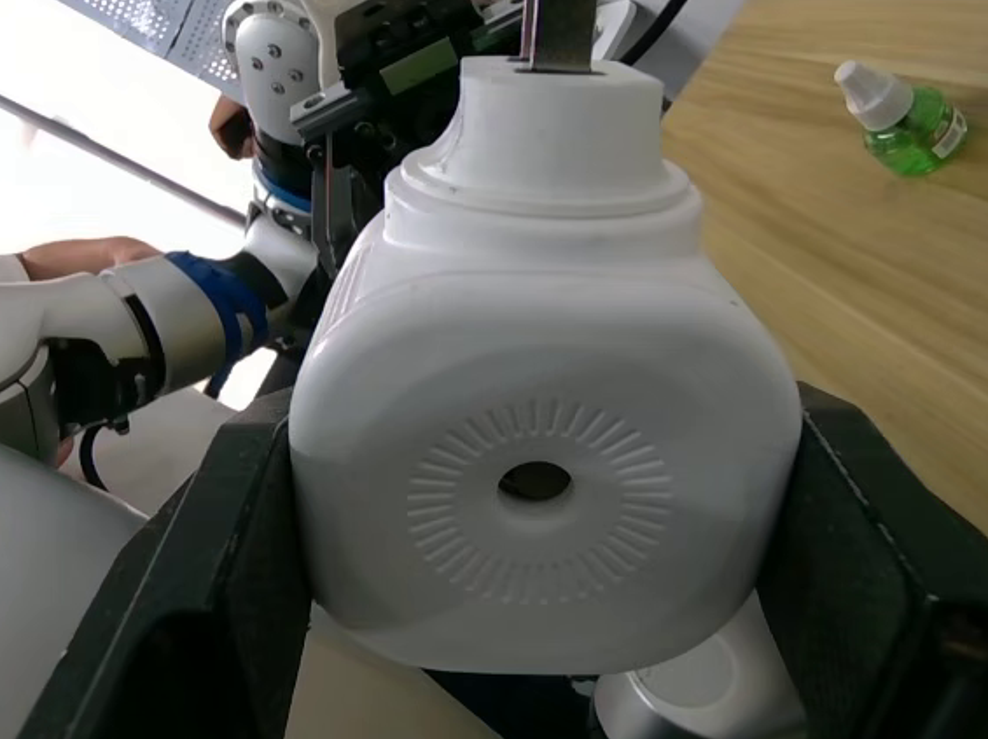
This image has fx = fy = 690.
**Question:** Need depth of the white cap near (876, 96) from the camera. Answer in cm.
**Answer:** It's 38 cm away.

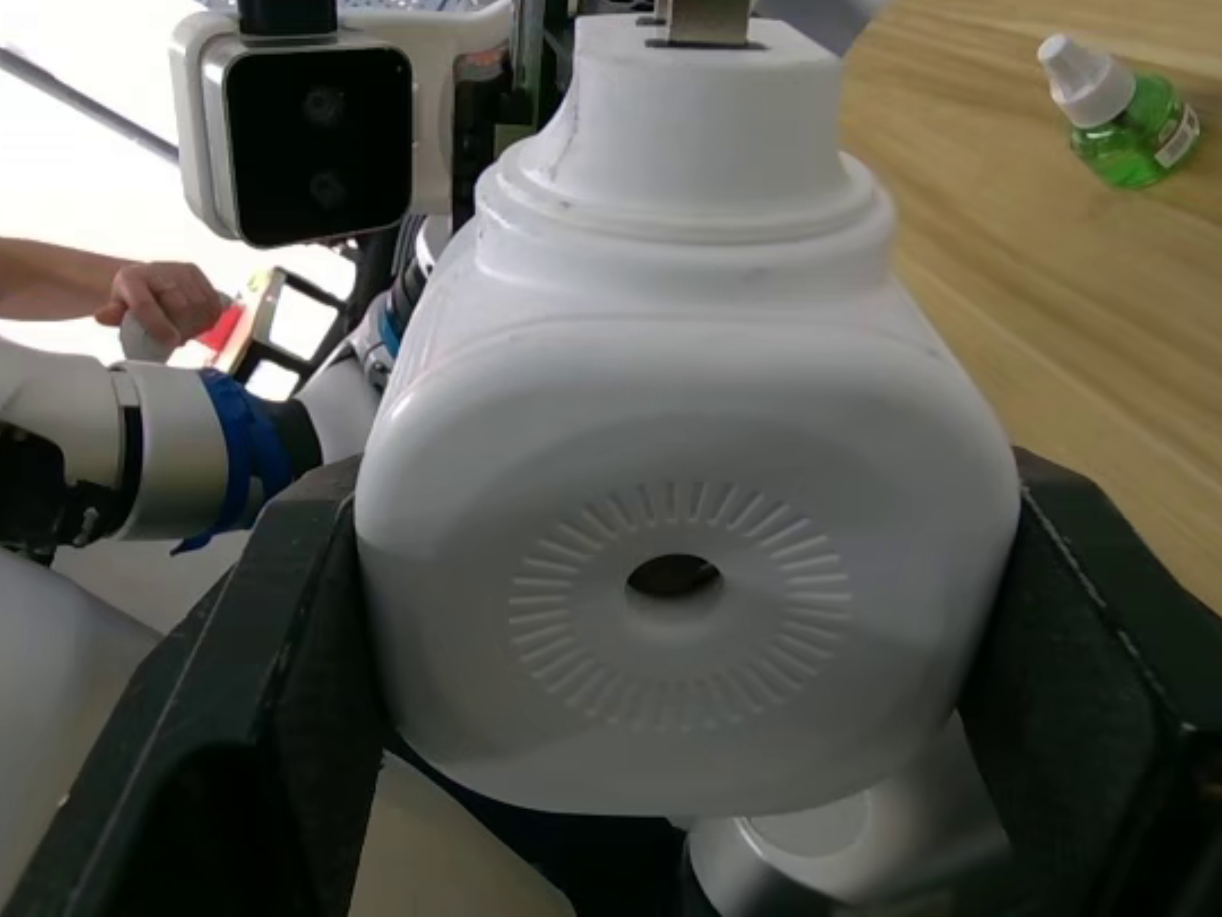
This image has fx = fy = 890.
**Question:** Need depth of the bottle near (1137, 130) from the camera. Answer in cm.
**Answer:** It's 38 cm away.

